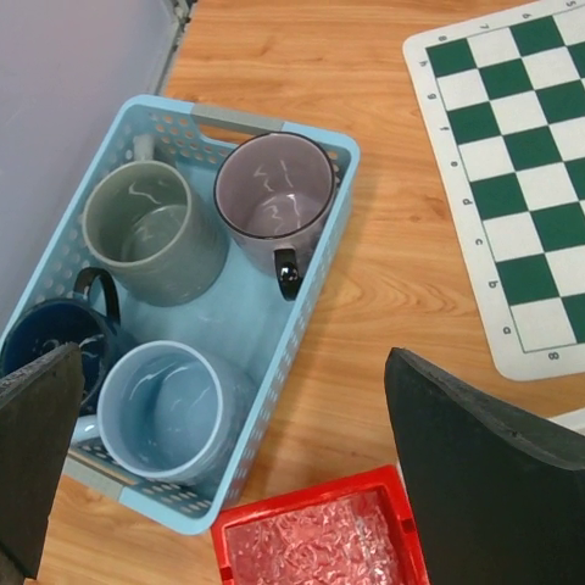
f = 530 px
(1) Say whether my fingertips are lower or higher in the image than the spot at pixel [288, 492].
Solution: The fingertips are higher in the image.
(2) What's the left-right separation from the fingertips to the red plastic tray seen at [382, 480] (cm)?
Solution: It's 8.6 centimeters to the right.
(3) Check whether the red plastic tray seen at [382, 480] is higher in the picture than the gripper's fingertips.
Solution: No.
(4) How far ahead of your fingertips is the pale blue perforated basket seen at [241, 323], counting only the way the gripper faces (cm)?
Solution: The pale blue perforated basket seen at [241, 323]: 18.3 centimeters.
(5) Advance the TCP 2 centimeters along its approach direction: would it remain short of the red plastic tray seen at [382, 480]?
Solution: Yes
